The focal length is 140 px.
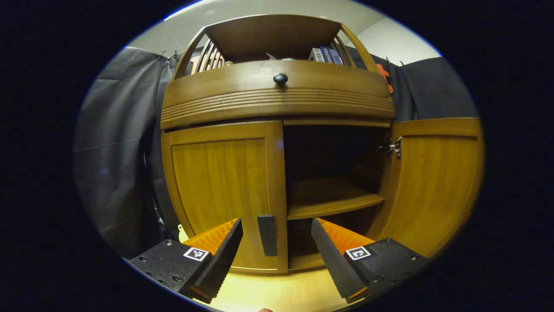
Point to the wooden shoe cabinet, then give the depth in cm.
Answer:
(277, 92), 21.8 cm

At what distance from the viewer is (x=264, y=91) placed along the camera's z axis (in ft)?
0.714

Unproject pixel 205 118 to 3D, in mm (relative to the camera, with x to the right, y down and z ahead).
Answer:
(-130, -77, 221)

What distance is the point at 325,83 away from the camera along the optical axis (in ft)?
0.711

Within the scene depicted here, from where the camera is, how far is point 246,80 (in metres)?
0.215

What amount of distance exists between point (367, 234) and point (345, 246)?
0.378 m

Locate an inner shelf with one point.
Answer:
(334, 203)

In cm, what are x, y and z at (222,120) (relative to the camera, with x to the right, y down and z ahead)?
(-9.6, -7.1, 22.7)

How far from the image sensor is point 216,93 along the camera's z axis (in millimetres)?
217

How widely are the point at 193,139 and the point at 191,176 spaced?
0.275 feet

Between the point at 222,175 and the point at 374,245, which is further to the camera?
the point at 222,175

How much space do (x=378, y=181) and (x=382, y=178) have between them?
19 millimetres

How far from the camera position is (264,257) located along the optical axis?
10.84 inches

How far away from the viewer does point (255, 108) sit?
0.221 m

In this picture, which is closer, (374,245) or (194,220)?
(374,245)

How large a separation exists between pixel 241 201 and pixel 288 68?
0.978 feet

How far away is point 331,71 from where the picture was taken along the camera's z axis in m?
0.213

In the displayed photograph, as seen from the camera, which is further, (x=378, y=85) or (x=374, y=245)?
(x=378, y=85)

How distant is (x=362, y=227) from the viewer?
0.336 m
